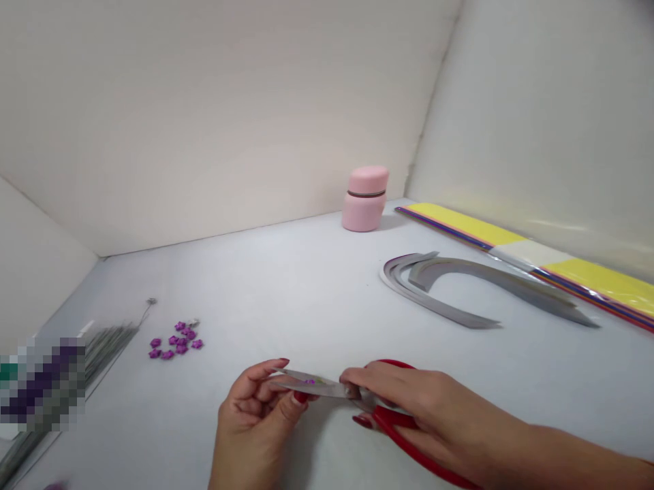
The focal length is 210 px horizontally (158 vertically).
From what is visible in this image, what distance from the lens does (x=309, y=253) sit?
1.439ft

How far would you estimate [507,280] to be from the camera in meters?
0.396

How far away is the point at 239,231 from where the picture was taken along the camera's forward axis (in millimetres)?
502

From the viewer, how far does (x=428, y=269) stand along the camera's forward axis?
0.408 meters

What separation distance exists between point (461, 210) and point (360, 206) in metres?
0.225

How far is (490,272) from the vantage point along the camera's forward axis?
0.413 metres

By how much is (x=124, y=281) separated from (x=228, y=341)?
27.0cm

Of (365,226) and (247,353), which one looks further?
(365,226)

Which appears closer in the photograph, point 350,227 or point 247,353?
point 247,353

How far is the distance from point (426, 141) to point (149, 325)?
0.724m

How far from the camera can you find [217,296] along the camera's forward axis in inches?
12.47

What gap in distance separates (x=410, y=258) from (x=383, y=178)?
7.79 inches

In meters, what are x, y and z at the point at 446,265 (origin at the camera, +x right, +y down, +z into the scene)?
(0.182, 0.044, 0.422)

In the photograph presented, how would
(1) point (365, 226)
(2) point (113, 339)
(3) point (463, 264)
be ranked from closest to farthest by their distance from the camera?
(2) point (113, 339) < (3) point (463, 264) < (1) point (365, 226)

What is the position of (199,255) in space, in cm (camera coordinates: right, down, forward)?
(-27.6, 3.1, 40.4)

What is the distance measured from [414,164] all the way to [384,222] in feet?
0.736

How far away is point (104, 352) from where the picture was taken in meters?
0.212

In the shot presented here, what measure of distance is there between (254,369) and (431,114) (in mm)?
674

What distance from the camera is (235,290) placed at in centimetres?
33.1

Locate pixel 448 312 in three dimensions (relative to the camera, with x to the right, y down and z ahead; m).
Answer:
(0.146, 0.117, 0.335)

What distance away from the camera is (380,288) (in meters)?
0.362

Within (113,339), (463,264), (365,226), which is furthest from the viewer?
(365,226)

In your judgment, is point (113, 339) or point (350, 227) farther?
point (350, 227)
